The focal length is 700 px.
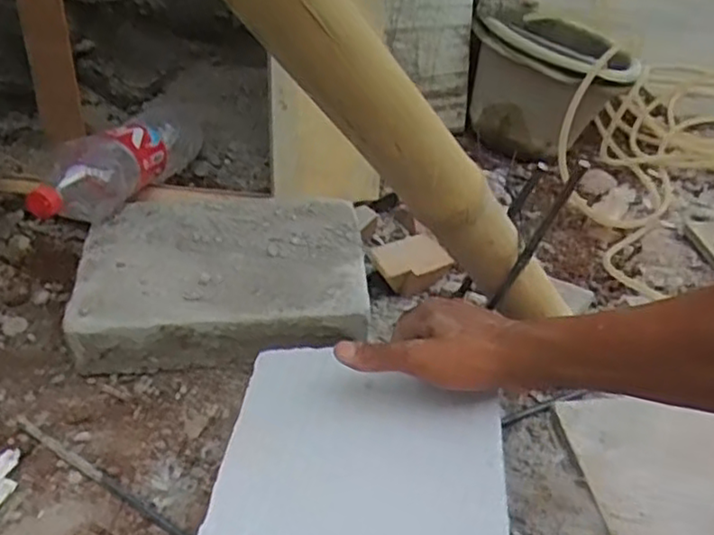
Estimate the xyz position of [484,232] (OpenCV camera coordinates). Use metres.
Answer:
(0.097, -0.026, 0.533)

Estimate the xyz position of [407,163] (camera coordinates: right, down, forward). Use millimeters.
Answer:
(34, -70, 469)

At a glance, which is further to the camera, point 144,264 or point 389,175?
point 144,264

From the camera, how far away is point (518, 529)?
0.61 meters

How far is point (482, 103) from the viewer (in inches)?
43.39

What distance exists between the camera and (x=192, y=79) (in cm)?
107.9

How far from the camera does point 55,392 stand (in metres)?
0.73

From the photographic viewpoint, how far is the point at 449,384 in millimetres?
482

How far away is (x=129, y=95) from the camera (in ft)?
3.51

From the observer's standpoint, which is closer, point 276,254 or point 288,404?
point 288,404

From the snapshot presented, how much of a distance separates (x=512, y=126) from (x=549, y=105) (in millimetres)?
84

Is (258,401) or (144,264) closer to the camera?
(258,401)

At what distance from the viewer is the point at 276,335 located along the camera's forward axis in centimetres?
71.3

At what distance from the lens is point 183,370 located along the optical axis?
726mm

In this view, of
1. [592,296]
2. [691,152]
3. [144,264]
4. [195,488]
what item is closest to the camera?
[195,488]

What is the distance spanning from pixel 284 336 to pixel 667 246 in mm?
546

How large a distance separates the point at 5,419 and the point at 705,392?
63.4cm

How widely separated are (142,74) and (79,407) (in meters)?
0.56

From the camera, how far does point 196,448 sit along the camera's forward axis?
66.4 centimetres

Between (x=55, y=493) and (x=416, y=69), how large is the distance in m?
0.79

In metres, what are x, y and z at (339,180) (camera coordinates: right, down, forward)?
(-0.022, -0.109, 0.878)

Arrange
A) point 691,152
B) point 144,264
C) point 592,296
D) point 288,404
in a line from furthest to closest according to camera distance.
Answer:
point 691,152 → point 592,296 → point 144,264 → point 288,404

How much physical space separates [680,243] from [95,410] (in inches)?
29.57
